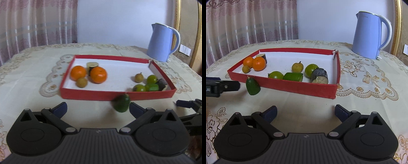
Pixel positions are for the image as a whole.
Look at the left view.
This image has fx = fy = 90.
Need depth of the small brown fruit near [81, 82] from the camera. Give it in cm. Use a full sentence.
The estimated depth of the small brown fruit near [81, 82] from the camera is 22.7 cm.
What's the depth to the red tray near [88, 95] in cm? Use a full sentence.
The distance between the camera and the red tray near [88, 95] comes out to 19.5 cm.
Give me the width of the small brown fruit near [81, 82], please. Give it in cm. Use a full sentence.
To fit around the small brown fruit near [81, 82], the fingers should spread 2.9 cm.
